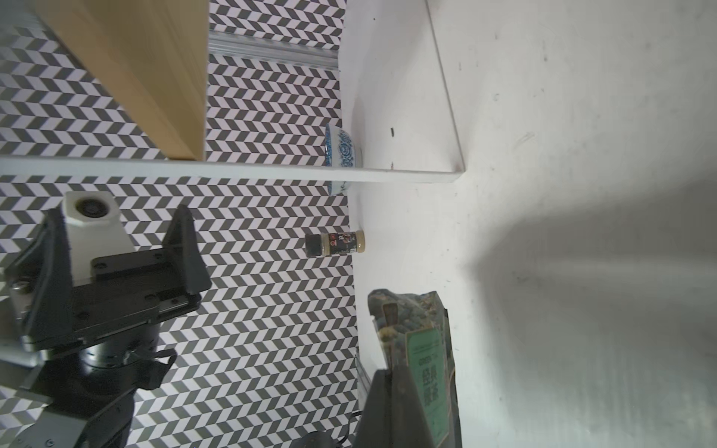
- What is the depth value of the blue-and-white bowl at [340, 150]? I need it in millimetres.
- ~380 mm
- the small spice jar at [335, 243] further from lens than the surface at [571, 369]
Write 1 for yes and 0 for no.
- 1
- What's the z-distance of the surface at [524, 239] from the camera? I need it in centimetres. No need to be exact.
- ~12 cm
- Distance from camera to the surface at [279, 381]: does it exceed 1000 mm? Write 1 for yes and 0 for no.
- 0
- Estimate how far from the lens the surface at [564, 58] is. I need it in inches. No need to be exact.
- ~4 in
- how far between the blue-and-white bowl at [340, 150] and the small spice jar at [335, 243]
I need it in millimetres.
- ~139 mm
